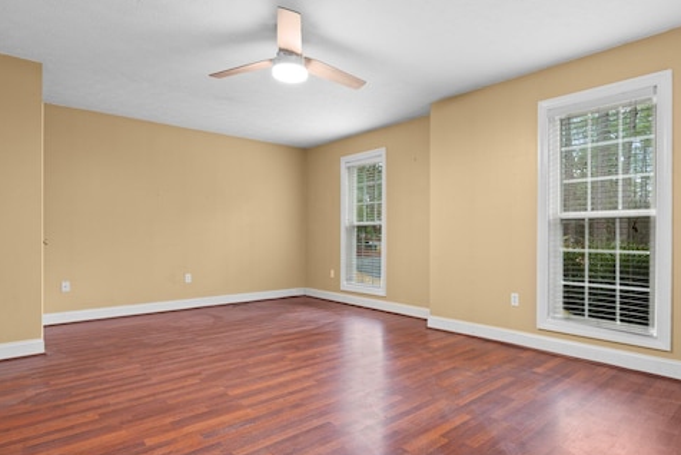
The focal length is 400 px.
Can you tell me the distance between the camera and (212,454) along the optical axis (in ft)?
6.71

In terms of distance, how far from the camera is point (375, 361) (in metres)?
3.39

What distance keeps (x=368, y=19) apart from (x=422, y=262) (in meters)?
3.18

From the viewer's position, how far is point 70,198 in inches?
210

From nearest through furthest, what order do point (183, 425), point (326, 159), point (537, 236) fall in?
1. point (183, 425)
2. point (537, 236)
3. point (326, 159)

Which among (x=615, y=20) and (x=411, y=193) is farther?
(x=411, y=193)

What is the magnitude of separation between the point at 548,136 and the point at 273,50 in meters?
2.61

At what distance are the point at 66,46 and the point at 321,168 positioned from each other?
156 inches

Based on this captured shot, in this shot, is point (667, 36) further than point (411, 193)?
No

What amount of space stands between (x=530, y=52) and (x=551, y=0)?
763 mm

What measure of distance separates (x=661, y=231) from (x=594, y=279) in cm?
68

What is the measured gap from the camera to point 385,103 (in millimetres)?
4729

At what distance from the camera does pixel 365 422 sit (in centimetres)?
228

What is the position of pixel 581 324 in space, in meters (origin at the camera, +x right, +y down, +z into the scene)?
(2.15, 0.86, 3.30)

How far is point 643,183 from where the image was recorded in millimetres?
2942

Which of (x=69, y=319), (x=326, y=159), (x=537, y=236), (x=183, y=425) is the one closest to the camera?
(x=183, y=425)

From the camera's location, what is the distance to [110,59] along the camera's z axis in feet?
12.6

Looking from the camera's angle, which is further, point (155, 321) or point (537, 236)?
point (155, 321)

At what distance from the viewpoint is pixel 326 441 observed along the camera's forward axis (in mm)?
2100

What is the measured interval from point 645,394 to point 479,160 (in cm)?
254

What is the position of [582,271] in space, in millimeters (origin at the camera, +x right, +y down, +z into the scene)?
(2198, 394, 3347)

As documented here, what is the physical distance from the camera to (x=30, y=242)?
13.0 ft

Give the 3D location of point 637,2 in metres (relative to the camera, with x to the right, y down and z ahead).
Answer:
(2.00, -1.52, 2.45)
